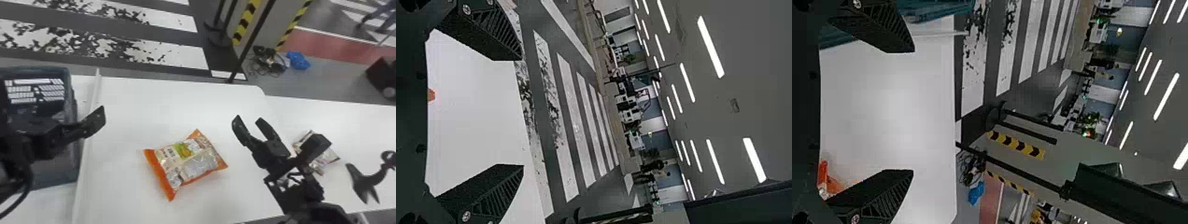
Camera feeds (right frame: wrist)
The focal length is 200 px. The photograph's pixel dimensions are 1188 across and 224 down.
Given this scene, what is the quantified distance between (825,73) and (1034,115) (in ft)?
15.46

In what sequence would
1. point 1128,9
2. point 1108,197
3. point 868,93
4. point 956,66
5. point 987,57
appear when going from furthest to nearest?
point 1128,9, point 987,57, point 956,66, point 1108,197, point 868,93

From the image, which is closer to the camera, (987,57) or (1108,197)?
(1108,197)

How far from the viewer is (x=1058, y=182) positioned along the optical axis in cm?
241.4

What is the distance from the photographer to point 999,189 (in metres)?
4.00

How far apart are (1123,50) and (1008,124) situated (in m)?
13.27

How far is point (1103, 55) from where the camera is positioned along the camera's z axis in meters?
12.62

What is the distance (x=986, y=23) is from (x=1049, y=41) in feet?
8.04

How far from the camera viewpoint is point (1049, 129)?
304.6 centimetres

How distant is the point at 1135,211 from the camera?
4.570ft

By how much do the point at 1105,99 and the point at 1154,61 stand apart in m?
6.57

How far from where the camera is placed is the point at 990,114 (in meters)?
2.60

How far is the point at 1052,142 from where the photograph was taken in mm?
2302

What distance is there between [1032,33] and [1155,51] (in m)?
7.42

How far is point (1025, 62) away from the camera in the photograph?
3259 mm

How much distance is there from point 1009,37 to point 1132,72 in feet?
39.05

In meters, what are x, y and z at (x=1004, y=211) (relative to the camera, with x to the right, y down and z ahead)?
(0.360, 2.520, 5.052)

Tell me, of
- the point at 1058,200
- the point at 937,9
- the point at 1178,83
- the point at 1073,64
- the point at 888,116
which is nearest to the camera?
the point at 937,9

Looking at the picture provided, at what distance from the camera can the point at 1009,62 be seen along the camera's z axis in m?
2.68

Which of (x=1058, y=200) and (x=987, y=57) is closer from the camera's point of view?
(x=987, y=57)

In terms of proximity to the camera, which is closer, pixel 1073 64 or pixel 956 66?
pixel 956 66

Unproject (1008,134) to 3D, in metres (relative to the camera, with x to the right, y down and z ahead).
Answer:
(0.247, 0.312, 2.765)

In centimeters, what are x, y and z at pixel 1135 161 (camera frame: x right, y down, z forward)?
(176.5, 62.0, 243.9)
